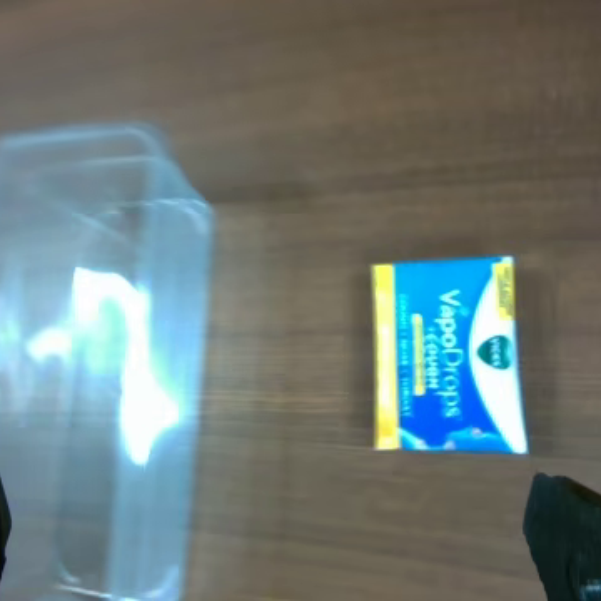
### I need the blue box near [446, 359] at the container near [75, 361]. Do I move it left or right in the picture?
left

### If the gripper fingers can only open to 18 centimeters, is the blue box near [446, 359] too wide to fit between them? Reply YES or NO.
NO.

